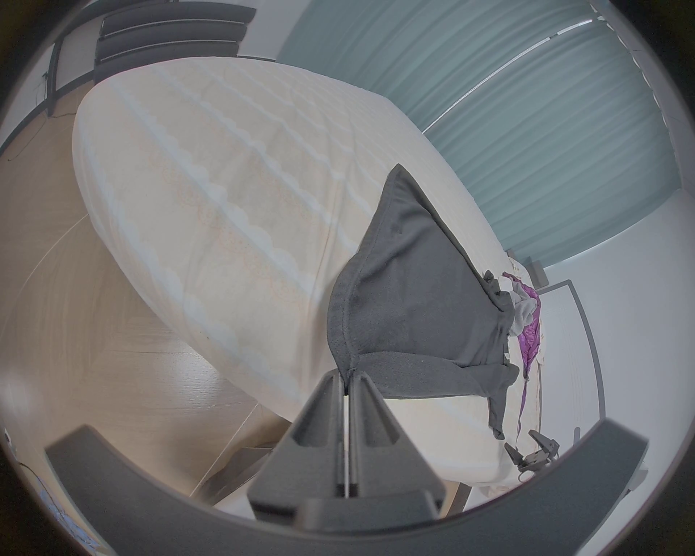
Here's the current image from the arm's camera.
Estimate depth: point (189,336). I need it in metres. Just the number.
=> 0.116
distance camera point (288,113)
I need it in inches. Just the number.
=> 9.2
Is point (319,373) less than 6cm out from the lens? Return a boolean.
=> false
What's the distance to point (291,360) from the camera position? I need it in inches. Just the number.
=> 5.2
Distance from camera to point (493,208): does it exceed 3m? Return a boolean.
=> false
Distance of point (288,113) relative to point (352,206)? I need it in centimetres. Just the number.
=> 20.0
